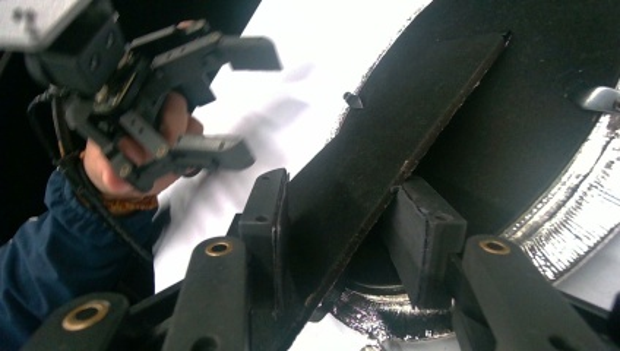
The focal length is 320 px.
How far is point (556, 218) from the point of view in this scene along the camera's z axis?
2.83 inches

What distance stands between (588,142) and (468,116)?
3.1cm

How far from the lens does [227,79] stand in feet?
1.353

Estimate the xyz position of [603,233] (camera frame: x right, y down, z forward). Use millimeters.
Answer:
(73, 14, 78)

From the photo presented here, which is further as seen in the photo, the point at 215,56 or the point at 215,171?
the point at 215,171

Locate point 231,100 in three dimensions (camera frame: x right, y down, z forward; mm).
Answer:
(-88, -85, 361)

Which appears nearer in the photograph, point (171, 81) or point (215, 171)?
point (171, 81)

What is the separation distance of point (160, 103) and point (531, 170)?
0.728 feet

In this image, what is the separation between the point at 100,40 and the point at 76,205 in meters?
0.153

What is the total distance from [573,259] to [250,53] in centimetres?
20.7

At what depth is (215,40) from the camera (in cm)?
21.3

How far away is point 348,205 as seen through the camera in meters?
0.092

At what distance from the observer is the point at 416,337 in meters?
0.083

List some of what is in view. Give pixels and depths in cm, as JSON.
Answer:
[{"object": "thin black flat panel", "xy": [395, 138], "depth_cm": 9.9}]

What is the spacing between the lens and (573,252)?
7.5cm

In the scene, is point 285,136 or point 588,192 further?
point 285,136

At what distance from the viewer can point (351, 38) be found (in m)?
0.217

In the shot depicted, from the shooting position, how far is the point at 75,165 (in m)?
0.243
